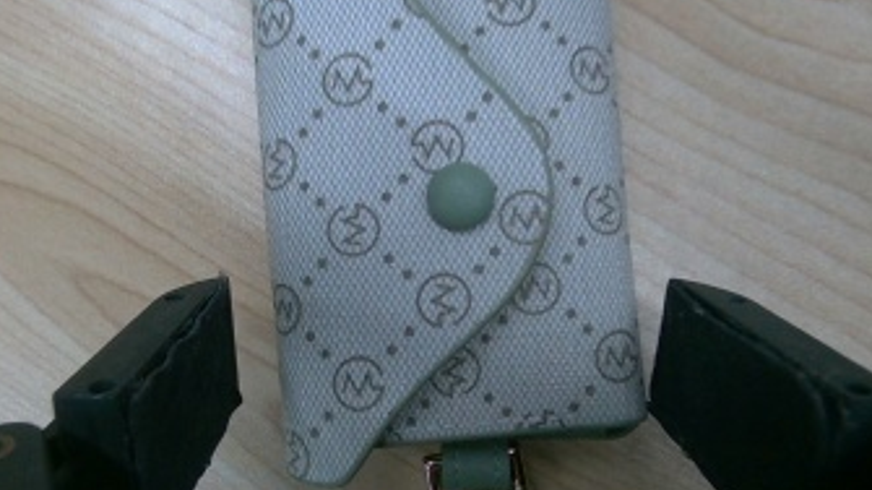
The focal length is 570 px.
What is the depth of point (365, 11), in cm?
9.0
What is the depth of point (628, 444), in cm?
11.1
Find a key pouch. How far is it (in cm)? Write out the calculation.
Location: (441, 126)
Endpoints: (269, 225), (622, 193)
Apparent size = √((622 − 269)² + (225 − 193)²) = 354 px
Actual size ≈ 5.9 cm
Distance = focal length × actual size ÷ apparent size = 570 × 5.9 ÷ 354 = 9.5 cm
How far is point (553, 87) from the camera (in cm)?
9.4
